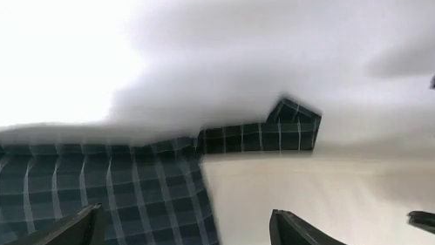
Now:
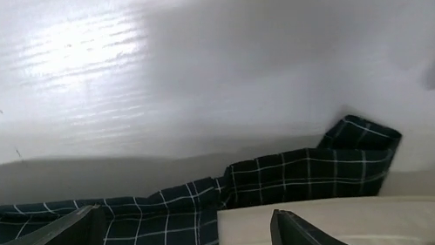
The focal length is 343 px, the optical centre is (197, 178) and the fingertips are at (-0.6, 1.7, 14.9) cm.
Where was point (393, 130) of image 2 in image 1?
[314, 113]
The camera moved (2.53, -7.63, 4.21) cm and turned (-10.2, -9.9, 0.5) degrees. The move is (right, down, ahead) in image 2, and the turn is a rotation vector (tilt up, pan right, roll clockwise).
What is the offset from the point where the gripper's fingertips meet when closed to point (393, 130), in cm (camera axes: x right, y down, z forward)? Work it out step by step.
Match in image 1: (314, 113)
Lens distortion: small
Without the rotation = (314, 113) rotated by (10.2, 9.9, -0.5) degrees = (393, 37)
Shift in y = 37 − 130 = -93 px
Pixels from centre = 37 − 178 = -141 px
Depth = (focal length × move down − pixels from centre × move ahead) / shift = (343 × (-7.63) − (-141) × 4.21) / (-93) = (-2617.09 − (-593.61)) / (-93) = -2023.48 / (-93) = 21.8 cm
Right of the camera ≈ 12.6 cm
Down from the camera ≈ -3.1 cm
From the fingertips = (right, down, depth) − fingertips = (12.6, -3.1, 21.8) − (-0.6, 1.7, 14.9) = (13.2, -4.8, 6.9) cm
Would closing now pinch that exact spot? no
